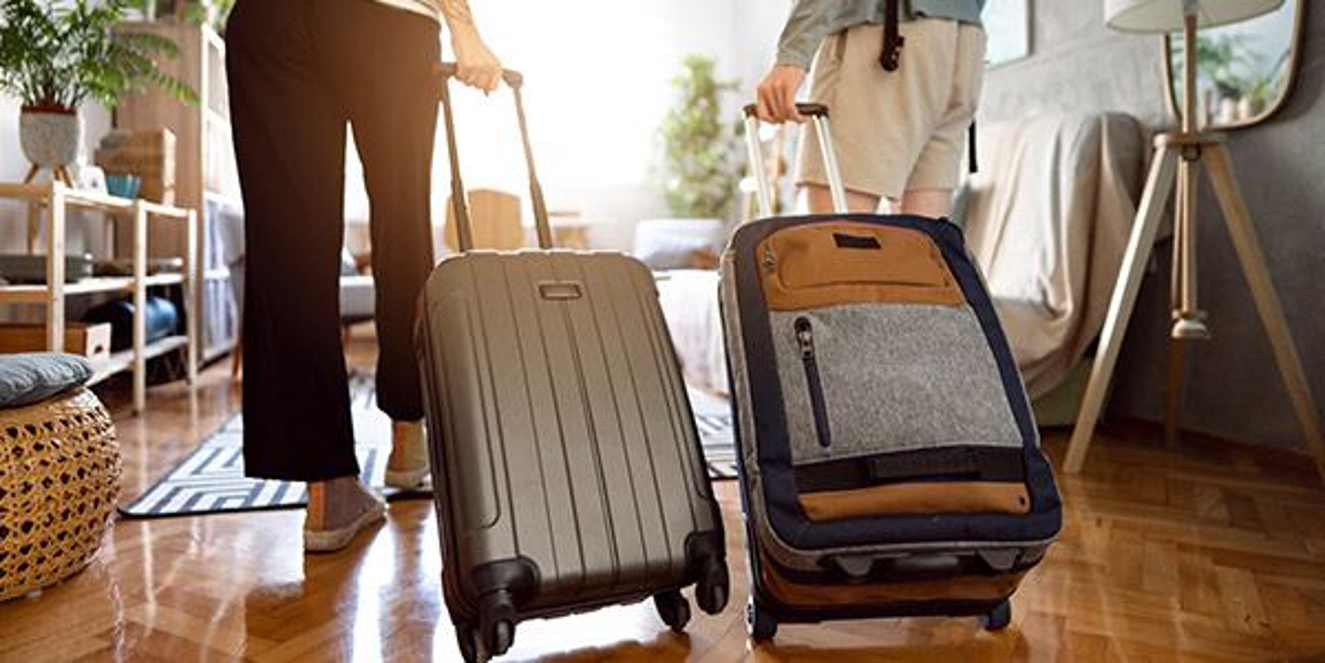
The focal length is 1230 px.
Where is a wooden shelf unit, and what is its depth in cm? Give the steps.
Location: (195, 166)
Opposite edges: (173, 20), (217, 356)
Size in the image = √((217 − 173)² + (356 − 20)²) = 339 px
True size ≈ 122.0 cm
Distance from the camera = focal length × true size ÷ size in the image = 1230 × 122.0 ÷ 339 = 442.7 cm
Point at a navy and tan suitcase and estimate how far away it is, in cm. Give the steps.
Location: (875, 418)
Opposite edges: (804, 109), (928, 613)
Size in the image = √((928 − 804)² + (613 − 109)²) = 519 px
True size ≈ 68.9 cm
Distance from the camera = focal length × true size ÷ size in the image = 1230 × 68.9 ÷ 519 = 163.3 cm
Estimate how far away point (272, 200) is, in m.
1.972
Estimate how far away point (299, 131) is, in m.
1.981
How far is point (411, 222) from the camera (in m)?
2.113
